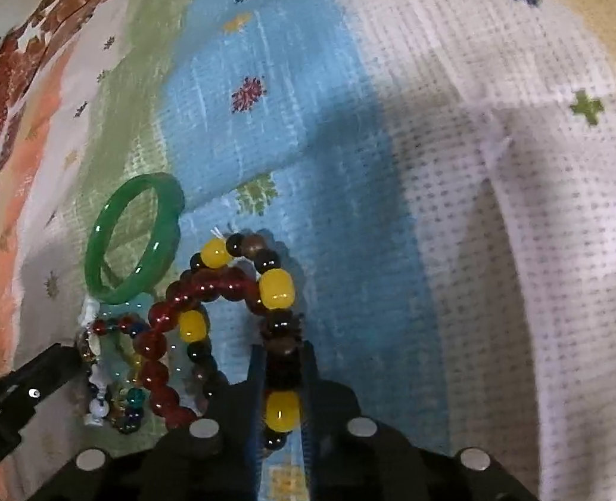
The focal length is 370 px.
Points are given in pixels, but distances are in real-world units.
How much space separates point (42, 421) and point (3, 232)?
25.5 cm

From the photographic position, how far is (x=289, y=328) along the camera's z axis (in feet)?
0.40

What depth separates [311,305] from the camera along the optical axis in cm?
12.9

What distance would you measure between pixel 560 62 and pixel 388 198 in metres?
0.10

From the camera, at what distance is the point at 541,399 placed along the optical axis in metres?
0.08

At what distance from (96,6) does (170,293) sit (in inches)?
22.14

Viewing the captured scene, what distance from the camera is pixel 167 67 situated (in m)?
0.22

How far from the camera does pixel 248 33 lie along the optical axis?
181 mm

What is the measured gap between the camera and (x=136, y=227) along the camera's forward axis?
7.28 inches

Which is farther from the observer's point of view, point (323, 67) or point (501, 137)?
point (323, 67)

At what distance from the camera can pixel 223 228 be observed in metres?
0.16

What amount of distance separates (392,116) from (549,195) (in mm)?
65

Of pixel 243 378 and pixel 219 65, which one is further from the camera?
pixel 219 65

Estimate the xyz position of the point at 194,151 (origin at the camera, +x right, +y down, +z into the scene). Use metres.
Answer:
(-0.058, -0.052, 0.178)

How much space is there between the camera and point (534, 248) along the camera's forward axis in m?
0.10

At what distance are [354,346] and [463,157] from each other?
0.07m

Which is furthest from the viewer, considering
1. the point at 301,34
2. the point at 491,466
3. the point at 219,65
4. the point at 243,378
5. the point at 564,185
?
the point at 219,65

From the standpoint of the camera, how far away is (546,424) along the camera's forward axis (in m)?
0.08

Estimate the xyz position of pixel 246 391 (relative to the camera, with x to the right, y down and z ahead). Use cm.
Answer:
(-1.6, 3.8, 9.3)

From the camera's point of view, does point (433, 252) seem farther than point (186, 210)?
No

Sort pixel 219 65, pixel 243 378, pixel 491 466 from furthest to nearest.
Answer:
pixel 219 65 > pixel 243 378 > pixel 491 466

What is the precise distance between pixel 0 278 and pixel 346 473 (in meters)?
0.41

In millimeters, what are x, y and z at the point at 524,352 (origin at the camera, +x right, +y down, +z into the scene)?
(63, 28, 90)
